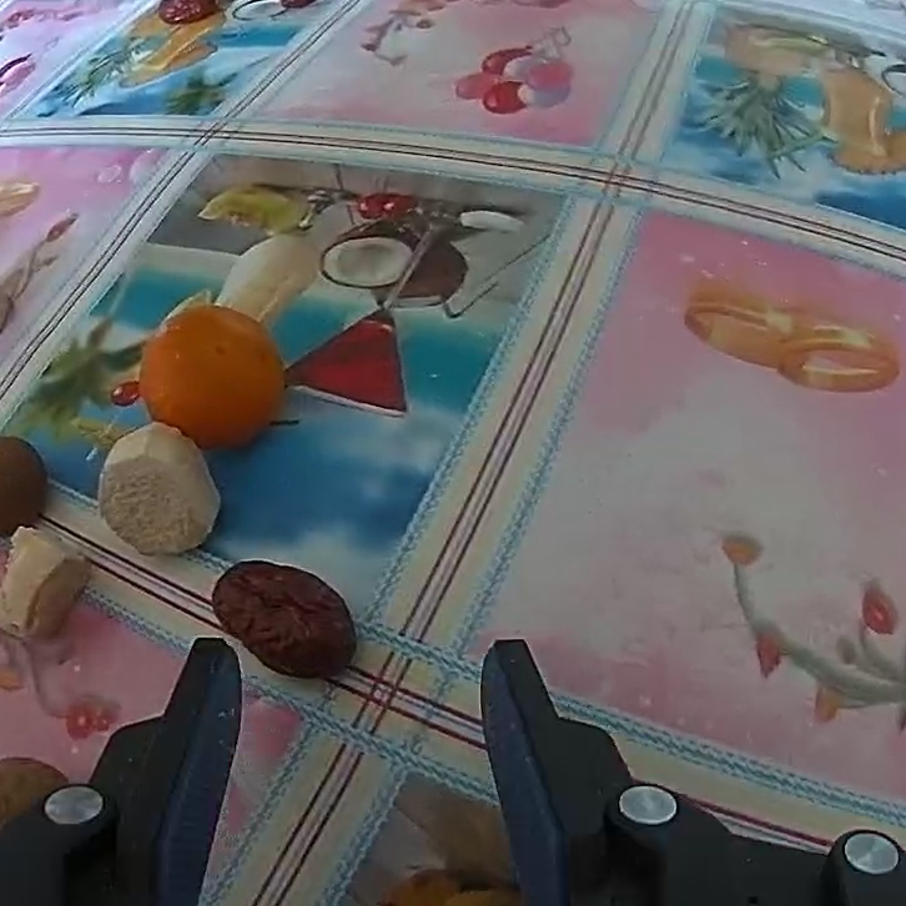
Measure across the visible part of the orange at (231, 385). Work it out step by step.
True size ≈ 3.4 cm
Endpoints: (150, 338), (277, 412)
Size in pixels = √((277 − 150)² + (412 − 338)²) = 147 px
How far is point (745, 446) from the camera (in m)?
0.147
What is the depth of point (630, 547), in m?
0.143
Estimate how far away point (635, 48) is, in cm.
23.3
